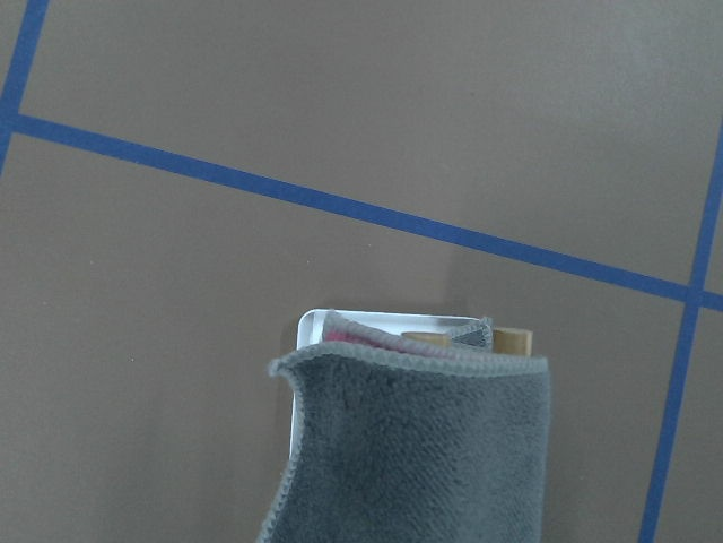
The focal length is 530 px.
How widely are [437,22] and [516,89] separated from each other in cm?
5.9

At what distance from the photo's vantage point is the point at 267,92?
0.283 metres

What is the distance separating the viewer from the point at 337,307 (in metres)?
0.286

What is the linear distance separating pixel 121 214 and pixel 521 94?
0.230 meters

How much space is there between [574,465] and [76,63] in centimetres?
35.0

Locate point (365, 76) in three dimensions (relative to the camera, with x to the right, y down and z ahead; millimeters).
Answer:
(2, -110, 291)

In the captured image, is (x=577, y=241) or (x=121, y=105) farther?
(x=577, y=241)

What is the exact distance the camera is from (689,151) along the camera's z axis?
1.045ft

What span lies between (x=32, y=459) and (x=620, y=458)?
1.058ft

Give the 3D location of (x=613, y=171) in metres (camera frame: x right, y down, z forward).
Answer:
(0.149, -0.061, 0.311)

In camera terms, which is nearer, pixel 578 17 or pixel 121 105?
pixel 121 105

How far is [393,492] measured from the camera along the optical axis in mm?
170

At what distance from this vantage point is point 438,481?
6.50 inches

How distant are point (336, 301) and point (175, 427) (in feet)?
0.347

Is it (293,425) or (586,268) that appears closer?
(293,425)

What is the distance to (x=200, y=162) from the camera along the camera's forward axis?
27.8 centimetres

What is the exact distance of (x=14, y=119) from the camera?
26.5cm

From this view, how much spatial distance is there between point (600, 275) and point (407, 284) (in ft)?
0.381

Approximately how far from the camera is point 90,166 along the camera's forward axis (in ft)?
0.885

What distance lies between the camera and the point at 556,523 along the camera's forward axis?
0.304 meters

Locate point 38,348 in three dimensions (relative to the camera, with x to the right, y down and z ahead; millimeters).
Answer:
(-163, 38, 265)
